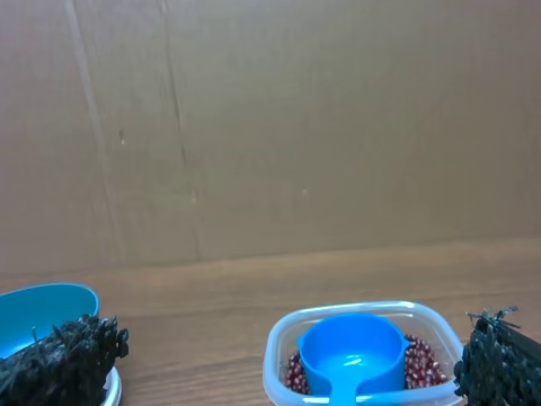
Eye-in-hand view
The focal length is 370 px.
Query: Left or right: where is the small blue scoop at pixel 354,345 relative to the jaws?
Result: Right
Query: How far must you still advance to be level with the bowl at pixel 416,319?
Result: About 19.3cm
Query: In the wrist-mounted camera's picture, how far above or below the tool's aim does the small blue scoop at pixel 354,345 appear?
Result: Down: 19.6cm
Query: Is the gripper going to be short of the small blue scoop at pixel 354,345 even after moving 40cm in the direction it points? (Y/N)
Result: N
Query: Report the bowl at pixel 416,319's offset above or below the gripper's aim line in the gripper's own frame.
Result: Down: 17.1cm
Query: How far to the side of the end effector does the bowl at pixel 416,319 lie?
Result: Right: 11.3cm
